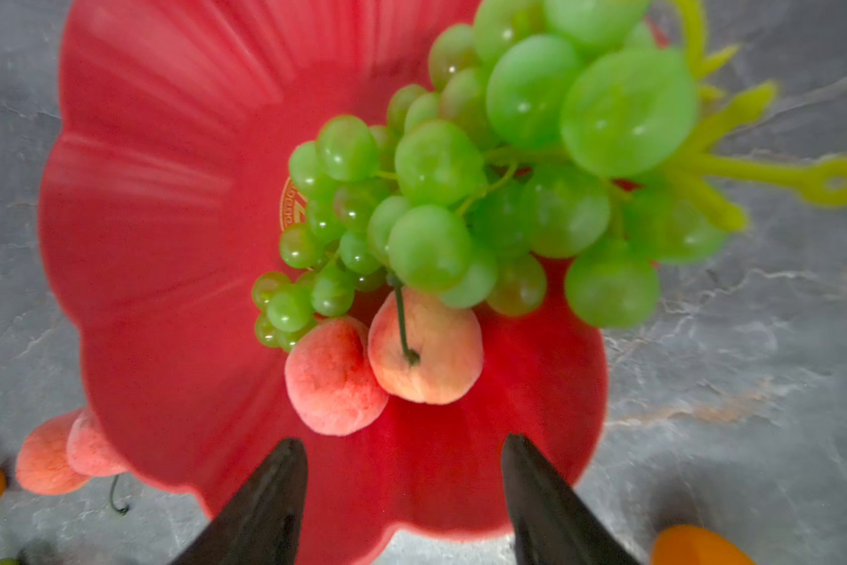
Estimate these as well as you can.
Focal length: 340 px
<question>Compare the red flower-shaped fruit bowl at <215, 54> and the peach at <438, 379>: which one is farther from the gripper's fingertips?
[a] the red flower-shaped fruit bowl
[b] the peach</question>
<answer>[a]</answer>
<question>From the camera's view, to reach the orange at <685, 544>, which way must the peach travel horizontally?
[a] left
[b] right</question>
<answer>[b]</answer>
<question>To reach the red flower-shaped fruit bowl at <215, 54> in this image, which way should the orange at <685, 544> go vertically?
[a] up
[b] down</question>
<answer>[a]</answer>
